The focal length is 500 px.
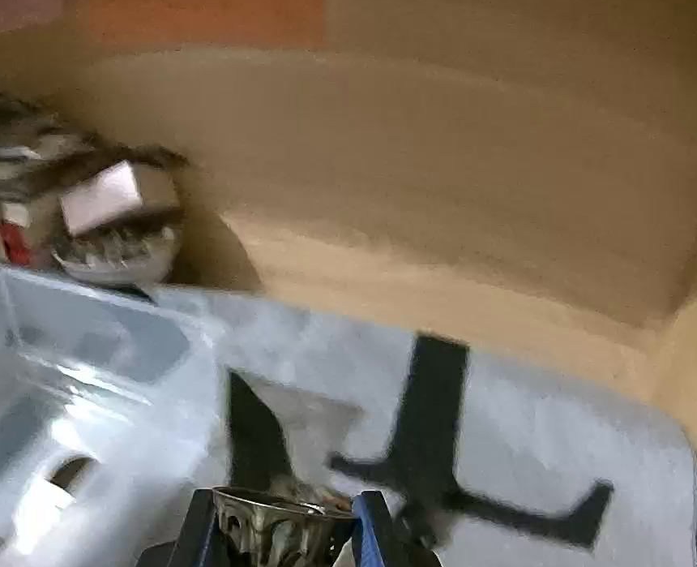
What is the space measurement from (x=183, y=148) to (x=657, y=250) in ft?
1.32

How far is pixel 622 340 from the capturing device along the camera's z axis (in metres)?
0.40

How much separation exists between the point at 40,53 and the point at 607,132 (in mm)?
493

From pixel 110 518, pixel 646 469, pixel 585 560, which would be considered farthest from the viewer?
pixel 646 469

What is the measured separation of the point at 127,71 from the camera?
38.2 cm

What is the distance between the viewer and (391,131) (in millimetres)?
373

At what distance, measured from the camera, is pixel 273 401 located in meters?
0.30

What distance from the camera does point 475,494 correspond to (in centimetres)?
25.9

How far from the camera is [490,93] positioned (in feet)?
1.13

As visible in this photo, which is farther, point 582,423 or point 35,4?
point 35,4

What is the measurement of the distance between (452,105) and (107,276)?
0.29 metres

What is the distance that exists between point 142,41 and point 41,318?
0.25 meters

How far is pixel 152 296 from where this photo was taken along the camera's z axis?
364 millimetres

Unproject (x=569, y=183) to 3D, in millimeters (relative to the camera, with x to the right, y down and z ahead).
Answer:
(171, -83, 358)

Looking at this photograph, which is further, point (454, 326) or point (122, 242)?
point (454, 326)

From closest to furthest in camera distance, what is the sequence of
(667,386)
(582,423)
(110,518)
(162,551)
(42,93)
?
1. (162,551)
2. (110,518)
3. (582,423)
4. (667,386)
5. (42,93)

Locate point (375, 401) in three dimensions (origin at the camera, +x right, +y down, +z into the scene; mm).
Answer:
(18, 75, 313)

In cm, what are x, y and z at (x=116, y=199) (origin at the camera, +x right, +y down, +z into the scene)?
(-17.5, -7.1, 35.5)

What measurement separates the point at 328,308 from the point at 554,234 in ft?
0.68

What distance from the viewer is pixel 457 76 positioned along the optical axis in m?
0.34

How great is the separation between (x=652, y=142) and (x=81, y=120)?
0.48 m

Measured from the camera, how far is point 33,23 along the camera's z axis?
1.204 feet

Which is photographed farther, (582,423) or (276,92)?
(276,92)
